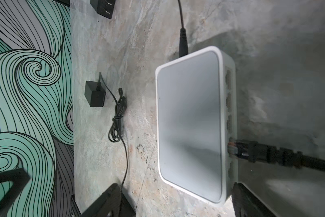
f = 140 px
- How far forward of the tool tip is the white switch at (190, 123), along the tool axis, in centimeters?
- 2.8 cm forward.
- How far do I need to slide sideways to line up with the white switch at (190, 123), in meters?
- Maybe 0.013 m right.
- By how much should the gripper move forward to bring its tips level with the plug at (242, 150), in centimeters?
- About 0.5 cm.
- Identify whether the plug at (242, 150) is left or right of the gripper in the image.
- Hmm, right.
